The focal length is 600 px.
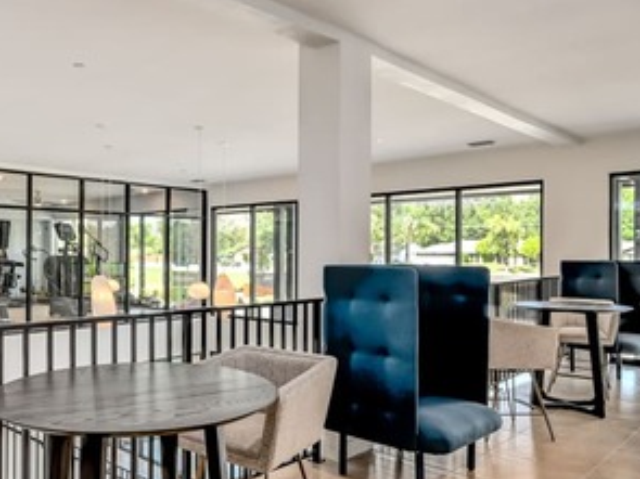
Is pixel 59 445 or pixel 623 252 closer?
pixel 59 445

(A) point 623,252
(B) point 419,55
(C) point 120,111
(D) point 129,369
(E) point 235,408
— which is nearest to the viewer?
(E) point 235,408

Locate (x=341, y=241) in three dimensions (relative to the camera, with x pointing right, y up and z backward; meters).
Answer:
(0.10, -0.02, -3.83)

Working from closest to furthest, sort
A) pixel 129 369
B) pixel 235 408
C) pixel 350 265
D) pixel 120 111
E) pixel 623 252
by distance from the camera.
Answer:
pixel 235 408 < pixel 129 369 < pixel 350 265 < pixel 120 111 < pixel 623 252

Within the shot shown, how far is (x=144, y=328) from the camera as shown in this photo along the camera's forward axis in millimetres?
9711

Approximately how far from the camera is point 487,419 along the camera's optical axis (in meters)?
3.52

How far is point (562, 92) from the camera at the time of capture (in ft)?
19.2

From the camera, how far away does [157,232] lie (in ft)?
35.2

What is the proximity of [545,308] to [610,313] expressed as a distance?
576 millimetres

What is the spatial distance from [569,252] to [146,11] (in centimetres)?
628

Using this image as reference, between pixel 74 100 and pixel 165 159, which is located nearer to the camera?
pixel 74 100

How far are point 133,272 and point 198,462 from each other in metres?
8.26

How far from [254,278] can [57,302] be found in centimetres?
353

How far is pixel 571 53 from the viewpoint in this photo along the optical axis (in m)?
4.77

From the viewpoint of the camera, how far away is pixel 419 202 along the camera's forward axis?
945cm

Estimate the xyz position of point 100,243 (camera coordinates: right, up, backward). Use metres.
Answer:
(-3.75, -0.07, -9.76)

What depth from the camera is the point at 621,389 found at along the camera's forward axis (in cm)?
635

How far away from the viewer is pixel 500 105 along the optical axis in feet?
19.9

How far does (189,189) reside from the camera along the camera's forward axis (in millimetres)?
11315

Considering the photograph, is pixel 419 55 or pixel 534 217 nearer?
pixel 419 55

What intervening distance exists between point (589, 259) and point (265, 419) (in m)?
6.70

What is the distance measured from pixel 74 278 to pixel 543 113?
7.02m

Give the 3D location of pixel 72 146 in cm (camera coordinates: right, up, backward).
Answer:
(-317, 119, -734)
